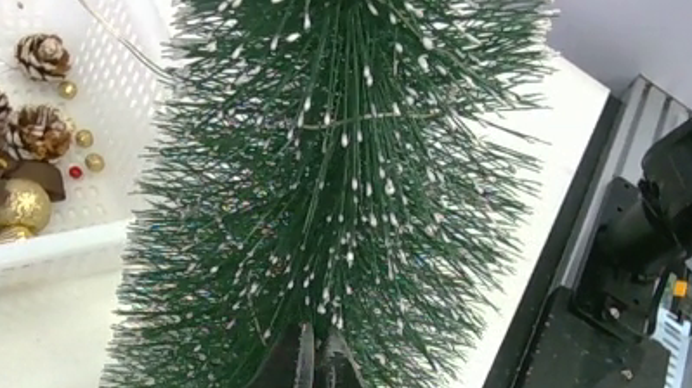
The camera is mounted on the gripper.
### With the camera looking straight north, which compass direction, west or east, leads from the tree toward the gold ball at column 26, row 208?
West

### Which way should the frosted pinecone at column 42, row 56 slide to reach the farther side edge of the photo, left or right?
Right

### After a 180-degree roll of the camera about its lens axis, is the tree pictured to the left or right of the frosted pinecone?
Left

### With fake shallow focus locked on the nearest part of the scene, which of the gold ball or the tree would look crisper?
The tree

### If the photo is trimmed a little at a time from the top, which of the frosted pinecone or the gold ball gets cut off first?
The frosted pinecone

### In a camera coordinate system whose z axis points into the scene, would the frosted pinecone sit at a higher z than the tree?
Yes

